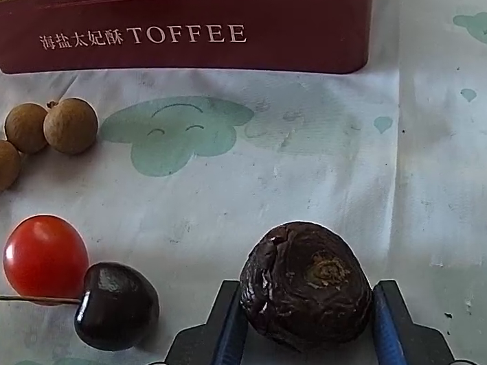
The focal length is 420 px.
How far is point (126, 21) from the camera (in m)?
0.180
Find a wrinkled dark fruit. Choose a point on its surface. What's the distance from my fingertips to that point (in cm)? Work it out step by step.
Where the fingertips would meet: at (310, 302), depth ≈ 12.9 cm
Wrinkled dark fruit: at (305, 285), depth ≈ 10.8 cm
Forward = object depth − fingertip depth = 10.8 − 12.9 = -2.1 cm
Right of the fingertips ≈ -0.2 cm
Down from the fingertips ≈ -1.1 cm
Total distance = √(forward² + right² + down²) = √((-2.1)² + (-0.2)² + (-1.1)²) = 2.4 cm
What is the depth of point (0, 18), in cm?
18.1
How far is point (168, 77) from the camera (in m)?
0.197
